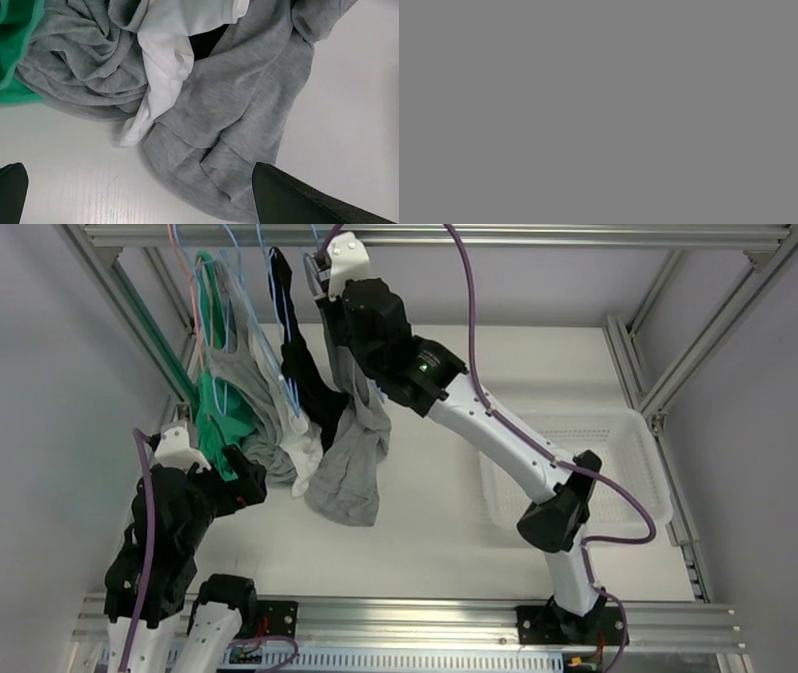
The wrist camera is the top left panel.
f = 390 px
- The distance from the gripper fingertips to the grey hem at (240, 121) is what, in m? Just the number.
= 0.262
